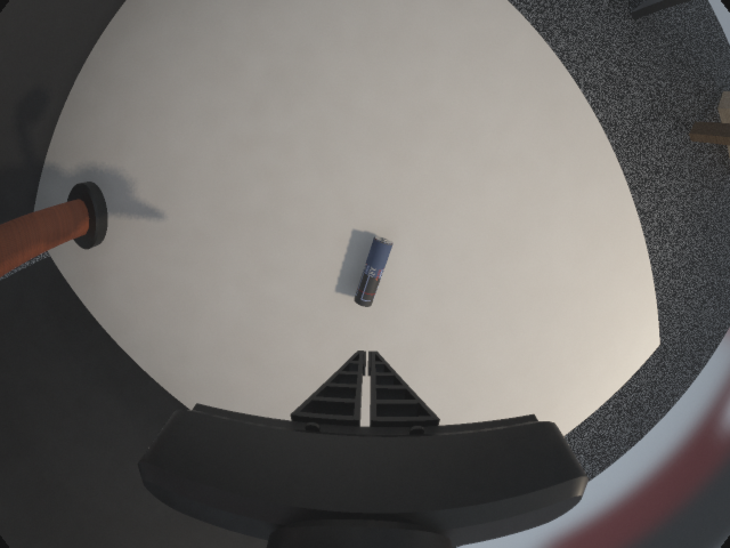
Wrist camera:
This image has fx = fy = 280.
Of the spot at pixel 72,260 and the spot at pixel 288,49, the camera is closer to the spot at pixel 288,49.
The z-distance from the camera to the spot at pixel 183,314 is 290 millimeters.
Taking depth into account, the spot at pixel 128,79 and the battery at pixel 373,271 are 371 millimeters apart.
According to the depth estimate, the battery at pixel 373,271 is 250 millimeters from the camera.
